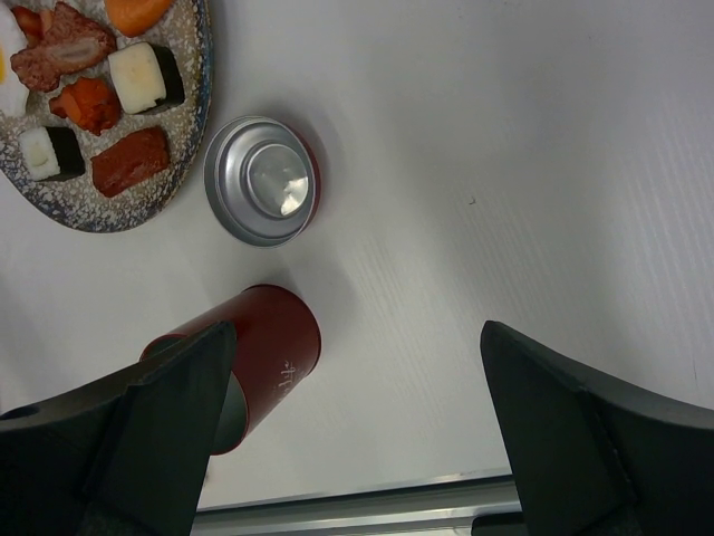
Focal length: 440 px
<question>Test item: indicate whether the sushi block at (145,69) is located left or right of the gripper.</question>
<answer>left</answer>
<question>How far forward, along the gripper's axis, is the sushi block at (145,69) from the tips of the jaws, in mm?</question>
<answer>216 mm</answer>
